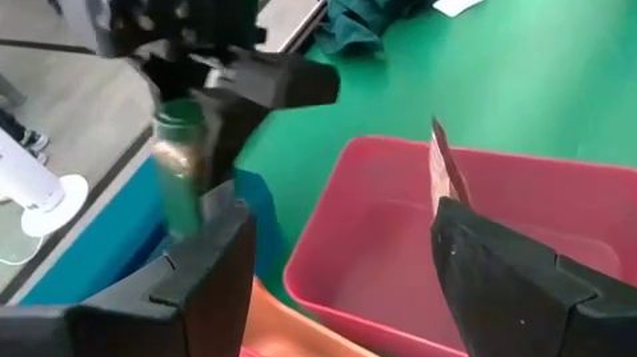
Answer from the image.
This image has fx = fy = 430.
[INFO] the pink bin located at x=593, y=208 lateral offset from the jaws: right by 169 millimetres
[INFO] the pink bin located at x=593, y=208 approach-axis distance ahead of gripper: 139 millimetres
